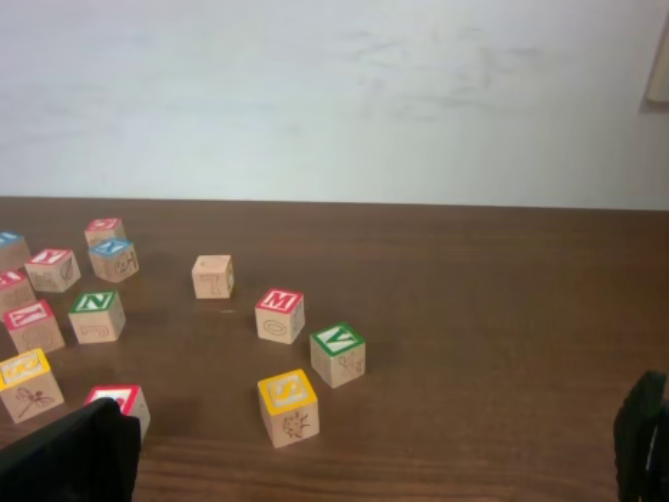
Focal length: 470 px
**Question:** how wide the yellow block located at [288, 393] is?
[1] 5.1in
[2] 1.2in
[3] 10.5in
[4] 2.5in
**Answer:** [2]

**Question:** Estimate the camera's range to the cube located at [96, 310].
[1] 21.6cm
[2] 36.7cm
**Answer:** [2]

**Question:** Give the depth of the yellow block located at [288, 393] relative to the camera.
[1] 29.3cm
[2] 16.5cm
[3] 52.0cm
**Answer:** [1]

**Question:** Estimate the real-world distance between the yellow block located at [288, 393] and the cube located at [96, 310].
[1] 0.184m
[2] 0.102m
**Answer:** [1]

